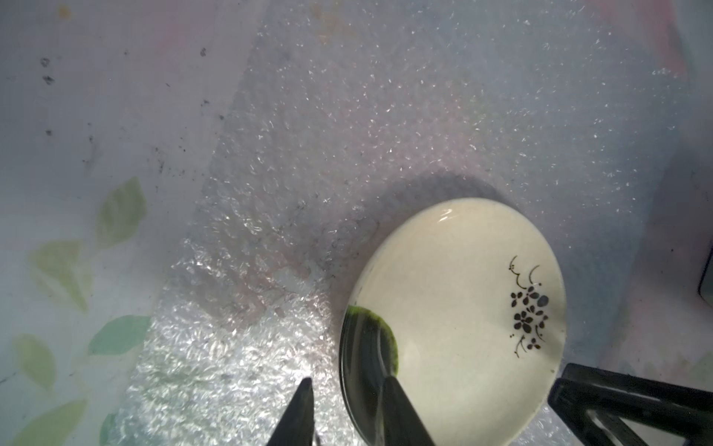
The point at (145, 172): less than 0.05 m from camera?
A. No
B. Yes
A.
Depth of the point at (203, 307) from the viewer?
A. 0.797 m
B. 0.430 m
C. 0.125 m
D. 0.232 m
C.
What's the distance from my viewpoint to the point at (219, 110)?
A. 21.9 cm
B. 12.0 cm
B.
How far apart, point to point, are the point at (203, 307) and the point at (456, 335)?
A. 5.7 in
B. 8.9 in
A.
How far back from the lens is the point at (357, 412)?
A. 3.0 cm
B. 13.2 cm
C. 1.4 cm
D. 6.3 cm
B.
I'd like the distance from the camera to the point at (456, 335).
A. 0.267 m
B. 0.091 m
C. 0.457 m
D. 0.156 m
D.
